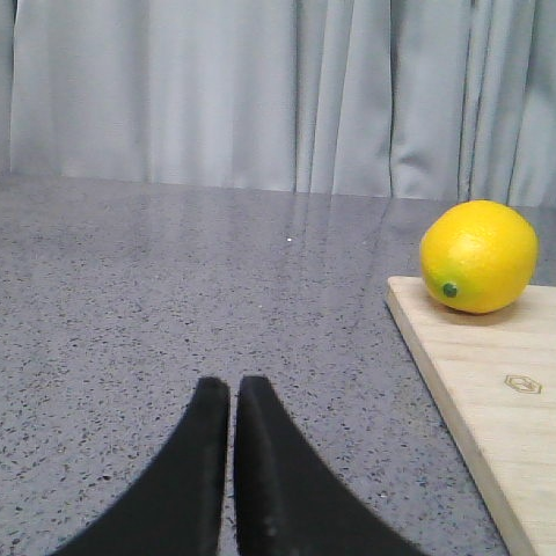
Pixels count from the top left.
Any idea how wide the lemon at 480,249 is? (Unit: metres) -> The lemon at 480,249 is roughly 0.067 metres across.
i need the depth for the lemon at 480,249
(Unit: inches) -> The lemon at 480,249 is at a depth of 13.2 inches.
